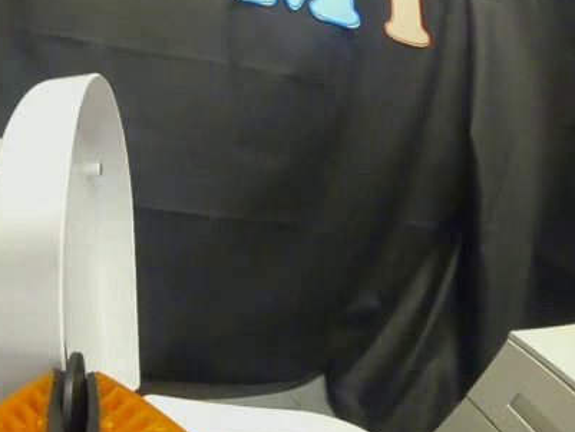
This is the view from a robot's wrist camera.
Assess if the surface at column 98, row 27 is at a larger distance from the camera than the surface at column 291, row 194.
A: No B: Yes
A: No
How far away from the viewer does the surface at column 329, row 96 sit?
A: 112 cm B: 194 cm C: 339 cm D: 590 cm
A: 112 cm
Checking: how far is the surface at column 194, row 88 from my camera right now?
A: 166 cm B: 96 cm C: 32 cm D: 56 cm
B: 96 cm
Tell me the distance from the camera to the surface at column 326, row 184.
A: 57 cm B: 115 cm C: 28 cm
B: 115 cm
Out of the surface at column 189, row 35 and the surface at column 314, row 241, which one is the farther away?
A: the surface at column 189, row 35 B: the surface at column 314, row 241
B: the surface at column 314, row 241
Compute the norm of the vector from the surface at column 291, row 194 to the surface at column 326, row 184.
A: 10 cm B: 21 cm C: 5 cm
A: 10 cm
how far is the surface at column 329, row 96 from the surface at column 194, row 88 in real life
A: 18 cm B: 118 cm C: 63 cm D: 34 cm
D: 34 cm
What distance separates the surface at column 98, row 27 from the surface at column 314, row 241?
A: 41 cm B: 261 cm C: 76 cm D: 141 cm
C: 76 cm
